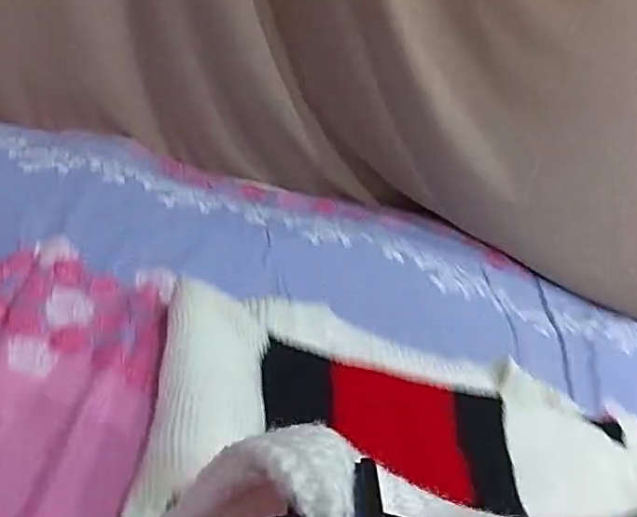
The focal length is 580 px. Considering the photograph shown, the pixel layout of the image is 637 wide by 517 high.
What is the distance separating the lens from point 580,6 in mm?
510

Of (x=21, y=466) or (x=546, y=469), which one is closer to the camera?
(x=21, y=466)

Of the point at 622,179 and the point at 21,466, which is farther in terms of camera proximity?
the point at 622,179

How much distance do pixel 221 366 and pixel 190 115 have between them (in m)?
0.376

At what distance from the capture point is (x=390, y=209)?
28.75 inches

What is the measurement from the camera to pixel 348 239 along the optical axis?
58.2 cm

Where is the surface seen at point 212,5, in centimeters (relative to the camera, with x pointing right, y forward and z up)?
(-11.1, 55.5, 26.8)

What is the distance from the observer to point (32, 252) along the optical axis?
413 millimetres

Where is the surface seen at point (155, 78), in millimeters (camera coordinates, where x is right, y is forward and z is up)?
(-185, 616, 208)

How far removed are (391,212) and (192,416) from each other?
0.458 metres

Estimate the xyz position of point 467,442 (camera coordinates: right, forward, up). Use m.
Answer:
(0.111, 0.400, -0.134)

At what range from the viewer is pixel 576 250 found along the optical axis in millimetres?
689

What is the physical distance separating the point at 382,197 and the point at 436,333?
243 millimetres

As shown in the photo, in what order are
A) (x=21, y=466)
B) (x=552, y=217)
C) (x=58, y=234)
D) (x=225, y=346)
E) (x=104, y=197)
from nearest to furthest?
(x=21, y=466), (x=225, y=346), (x=58, y=234), (x=104, y=197), (x=552, y=217)

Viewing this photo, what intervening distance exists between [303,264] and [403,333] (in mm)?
113

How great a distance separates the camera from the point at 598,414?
53.4cm

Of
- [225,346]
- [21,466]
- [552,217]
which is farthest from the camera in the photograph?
[552,217]

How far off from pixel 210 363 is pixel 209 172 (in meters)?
0.372

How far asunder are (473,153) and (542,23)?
0.543ft

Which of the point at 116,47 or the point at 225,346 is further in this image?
the point at 116,47

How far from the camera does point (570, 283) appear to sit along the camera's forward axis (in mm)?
730

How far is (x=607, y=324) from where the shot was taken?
2.272 ft

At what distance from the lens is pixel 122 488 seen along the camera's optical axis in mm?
291
